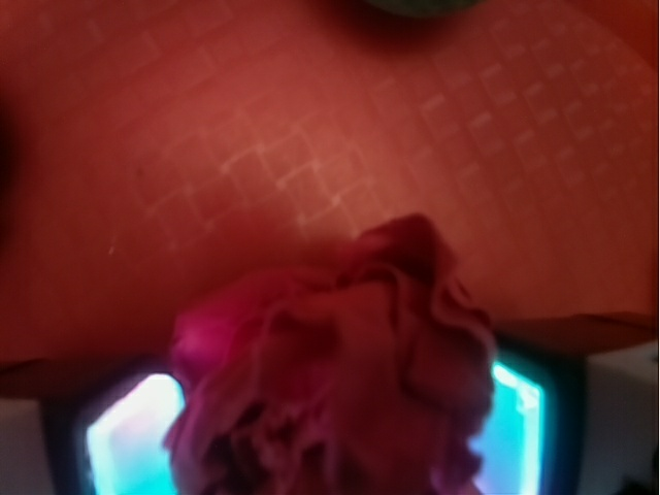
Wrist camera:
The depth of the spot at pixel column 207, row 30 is 0.07 metres.
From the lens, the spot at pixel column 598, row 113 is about 0.08 metres away.
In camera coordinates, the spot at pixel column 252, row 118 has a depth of 0.07 metres.
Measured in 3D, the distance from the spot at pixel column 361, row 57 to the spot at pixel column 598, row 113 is 0.06 metres.
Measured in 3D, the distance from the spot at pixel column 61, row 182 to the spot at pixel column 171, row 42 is 0.04 metres.
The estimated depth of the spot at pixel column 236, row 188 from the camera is 0.07 metres.
